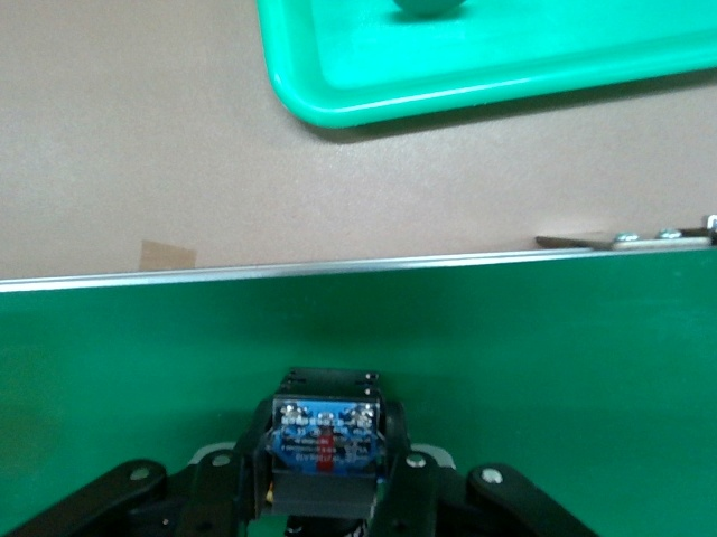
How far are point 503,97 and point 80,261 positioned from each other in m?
0.23

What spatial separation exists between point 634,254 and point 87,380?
0.656 feet

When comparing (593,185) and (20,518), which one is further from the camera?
(593,185)

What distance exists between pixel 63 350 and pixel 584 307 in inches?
7.41

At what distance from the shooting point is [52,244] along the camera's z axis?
0.23 m

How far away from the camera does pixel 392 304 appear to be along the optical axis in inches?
5.94

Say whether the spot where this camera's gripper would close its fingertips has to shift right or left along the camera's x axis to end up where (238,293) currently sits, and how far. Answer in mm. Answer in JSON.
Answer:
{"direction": "left", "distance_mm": 33}

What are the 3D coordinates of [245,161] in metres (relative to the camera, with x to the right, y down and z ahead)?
(-0.058, -0.054, 0.216)

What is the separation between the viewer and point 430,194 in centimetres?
21.4

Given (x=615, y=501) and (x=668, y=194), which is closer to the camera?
(x=615, y=501)

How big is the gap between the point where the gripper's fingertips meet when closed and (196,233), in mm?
123

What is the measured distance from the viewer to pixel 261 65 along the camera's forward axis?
0.688ft

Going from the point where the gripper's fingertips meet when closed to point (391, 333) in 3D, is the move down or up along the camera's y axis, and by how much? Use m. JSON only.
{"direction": "up", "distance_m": 0.037}

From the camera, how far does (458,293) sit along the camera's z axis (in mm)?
149

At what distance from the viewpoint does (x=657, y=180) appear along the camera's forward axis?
0.680 feet

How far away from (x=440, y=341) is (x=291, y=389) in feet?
0.17

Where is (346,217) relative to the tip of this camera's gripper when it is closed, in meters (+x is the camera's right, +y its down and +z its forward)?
(0.003, -0.086, 0.054)

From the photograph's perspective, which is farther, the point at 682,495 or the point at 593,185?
the point at 593,185

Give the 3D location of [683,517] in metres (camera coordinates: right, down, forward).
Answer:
(0.117, 0.090, 0.156)

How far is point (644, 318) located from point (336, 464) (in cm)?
11.4

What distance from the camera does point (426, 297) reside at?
0.492 ft

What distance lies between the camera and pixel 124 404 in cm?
16.0

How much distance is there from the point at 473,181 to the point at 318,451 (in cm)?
14.4

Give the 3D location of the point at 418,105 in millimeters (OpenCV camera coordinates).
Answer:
(25, -72, 188)

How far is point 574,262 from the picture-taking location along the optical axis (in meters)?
0.15
